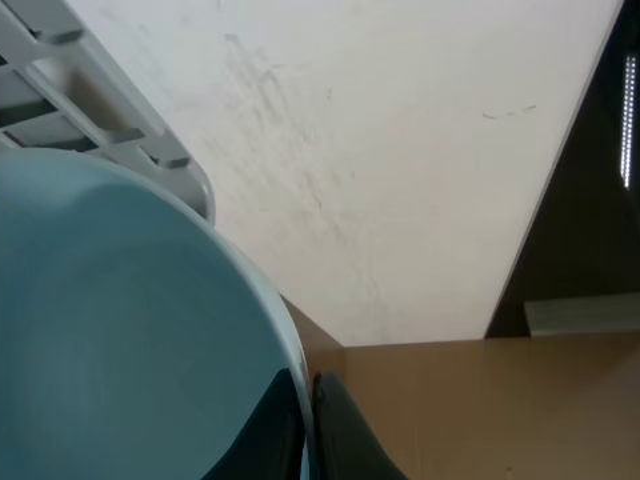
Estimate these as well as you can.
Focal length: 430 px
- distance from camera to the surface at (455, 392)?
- 42.3 inches
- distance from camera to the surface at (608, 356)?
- 40.3 inches
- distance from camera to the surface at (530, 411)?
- 40.0 inches
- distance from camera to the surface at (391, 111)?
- 12.4 inches
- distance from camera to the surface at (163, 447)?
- 4.8 inches
